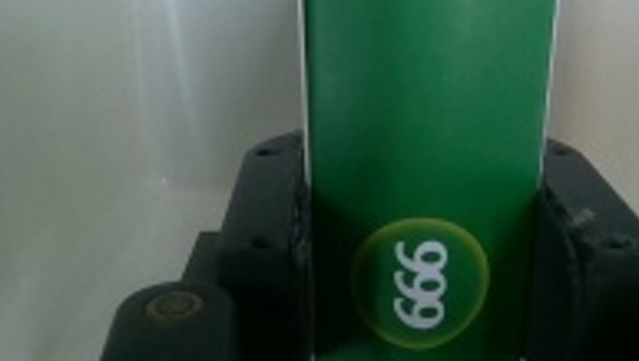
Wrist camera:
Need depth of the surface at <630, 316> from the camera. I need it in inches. About 3.0 inches
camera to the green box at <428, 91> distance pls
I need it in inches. About 3.3 inches
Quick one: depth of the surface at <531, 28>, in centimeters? About 8.0 centimeters
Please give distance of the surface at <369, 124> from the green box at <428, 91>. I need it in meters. About 0.008 meters
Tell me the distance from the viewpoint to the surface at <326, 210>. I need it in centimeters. About 8.8 centimeters
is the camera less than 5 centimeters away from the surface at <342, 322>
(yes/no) No
